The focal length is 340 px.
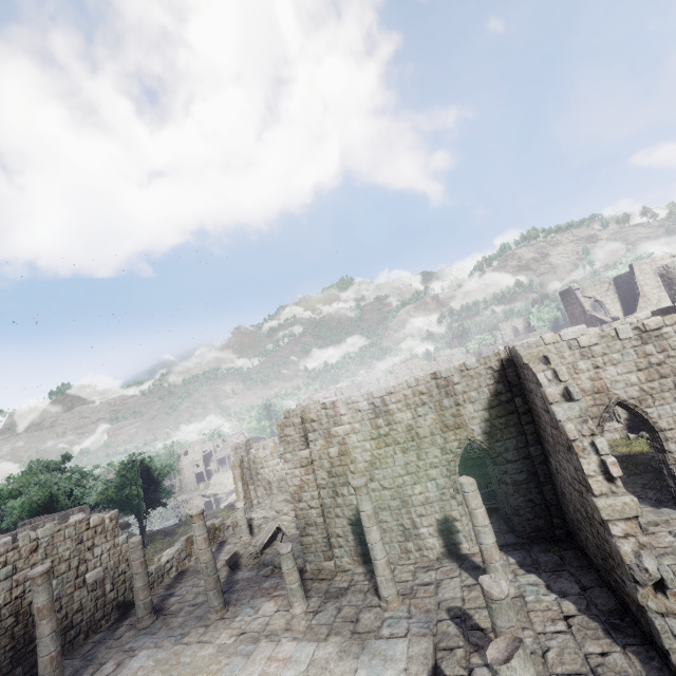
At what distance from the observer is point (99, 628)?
1445 cm

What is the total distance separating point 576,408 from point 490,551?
512cm

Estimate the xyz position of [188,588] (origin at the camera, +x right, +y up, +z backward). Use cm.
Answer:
(-716, -1201, -1619)

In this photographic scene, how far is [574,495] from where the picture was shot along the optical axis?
9477 millimetres

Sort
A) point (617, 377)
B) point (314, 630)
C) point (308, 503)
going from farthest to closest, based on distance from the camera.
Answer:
point (308, 503)
point (617, 377)
point (314, 630)

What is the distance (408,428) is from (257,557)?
11.3 metres

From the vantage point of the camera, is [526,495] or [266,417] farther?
[266,417]

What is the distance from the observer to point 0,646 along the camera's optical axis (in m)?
11.6

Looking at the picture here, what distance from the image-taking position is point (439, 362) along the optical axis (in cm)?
6078

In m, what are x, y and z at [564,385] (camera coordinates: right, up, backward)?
(5.95, -1.23, -8.88)

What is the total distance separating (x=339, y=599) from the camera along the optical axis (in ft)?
39.7

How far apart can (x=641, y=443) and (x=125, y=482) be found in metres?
40.1

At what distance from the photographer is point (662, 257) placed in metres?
27.3

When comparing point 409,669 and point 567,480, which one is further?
point 567,480

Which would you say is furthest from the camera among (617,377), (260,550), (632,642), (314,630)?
(260,550)

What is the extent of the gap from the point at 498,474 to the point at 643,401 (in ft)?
18.3

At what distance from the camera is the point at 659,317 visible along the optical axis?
11758 millimetres

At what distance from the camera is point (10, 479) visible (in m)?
39.3

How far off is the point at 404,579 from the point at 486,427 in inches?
251

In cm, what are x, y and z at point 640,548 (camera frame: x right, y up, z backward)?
(647, -450, -722)

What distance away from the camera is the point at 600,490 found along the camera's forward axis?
772 cm

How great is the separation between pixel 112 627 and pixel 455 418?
1686 centimetres
